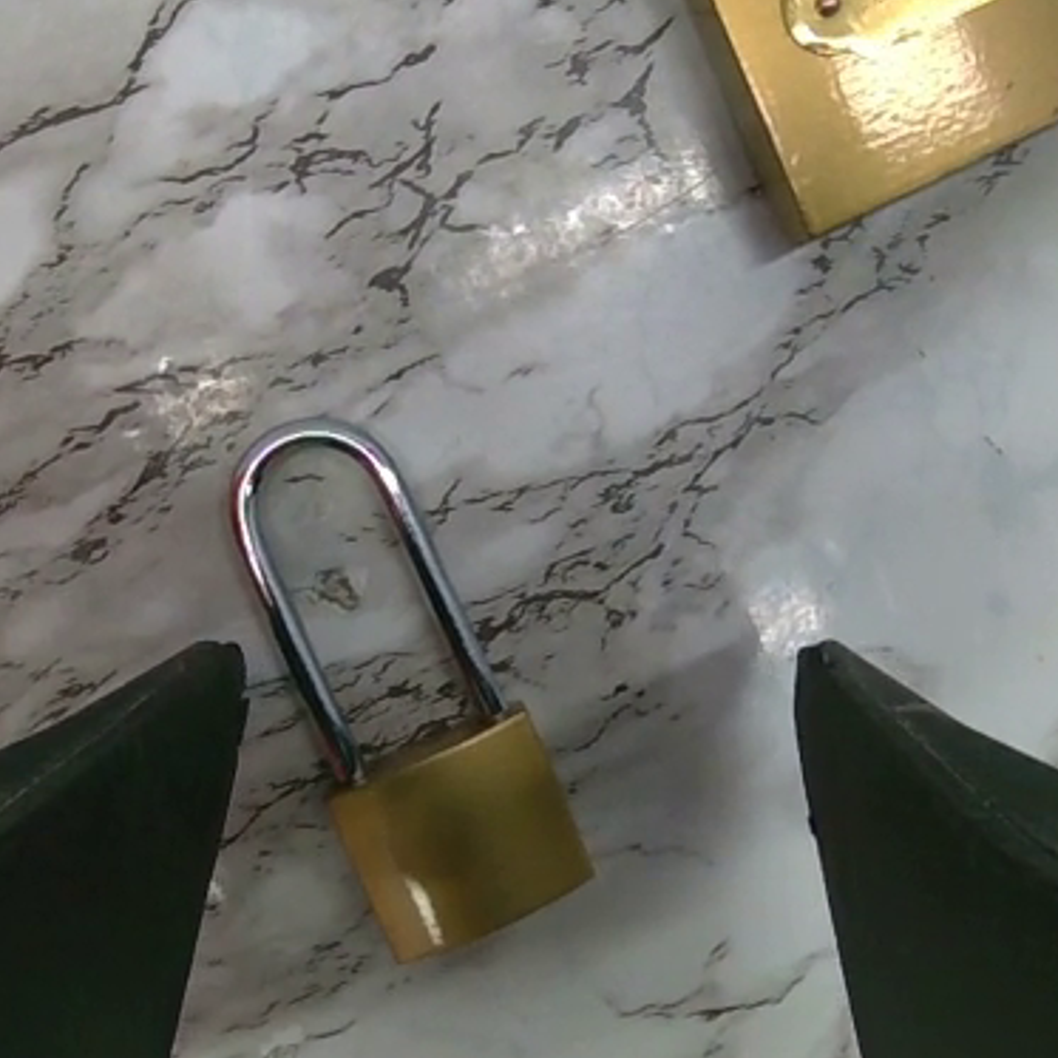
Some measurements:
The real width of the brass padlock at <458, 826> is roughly 0.025 metres.
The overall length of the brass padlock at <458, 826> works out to 0.074 metres.
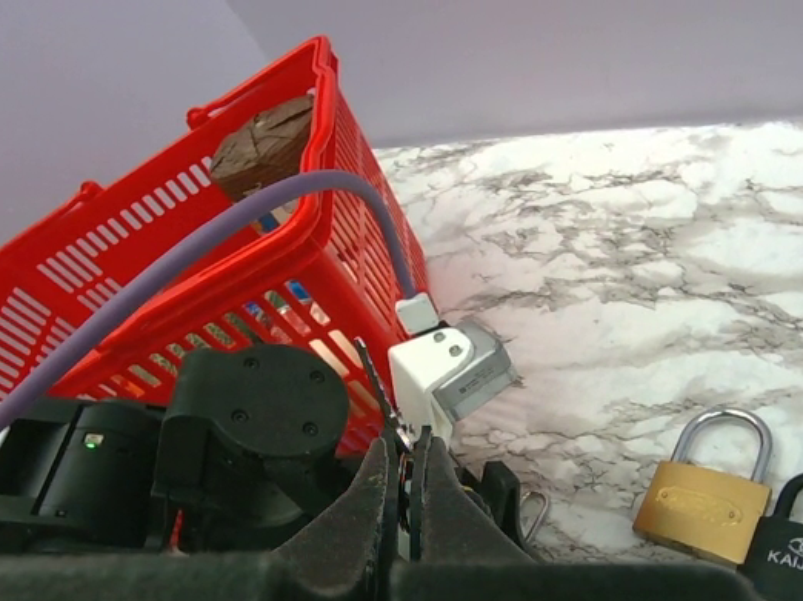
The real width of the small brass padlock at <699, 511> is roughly 0.062 metres.
